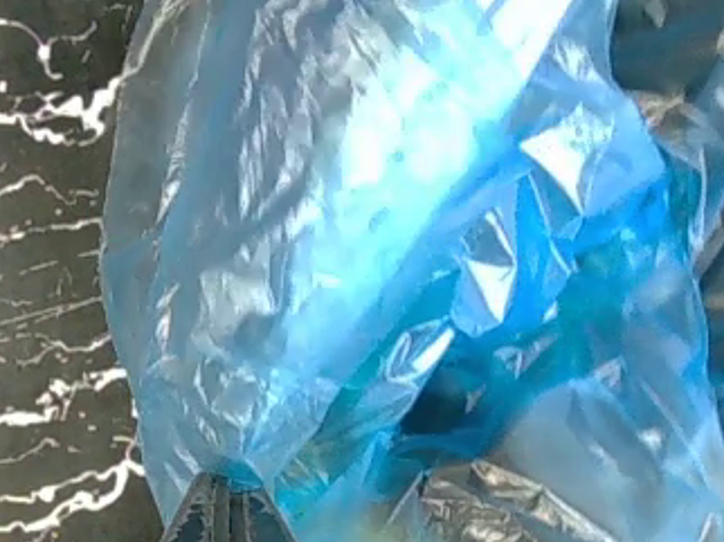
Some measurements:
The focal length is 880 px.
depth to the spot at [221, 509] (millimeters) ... 118
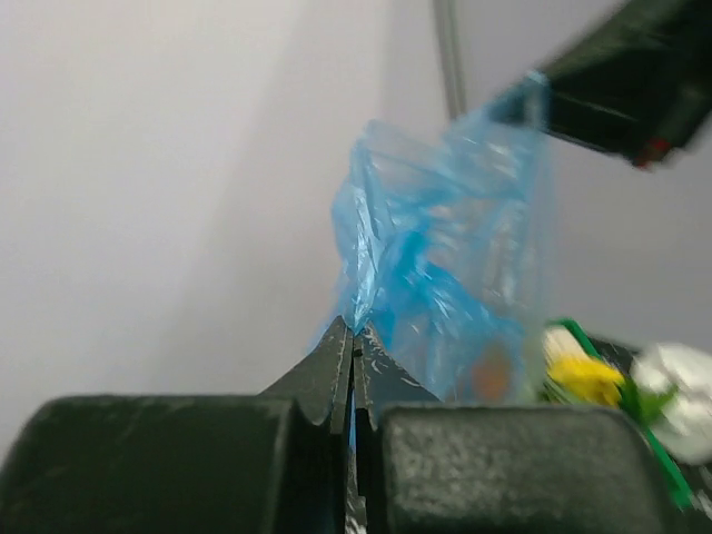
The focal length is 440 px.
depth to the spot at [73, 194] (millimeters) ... 461
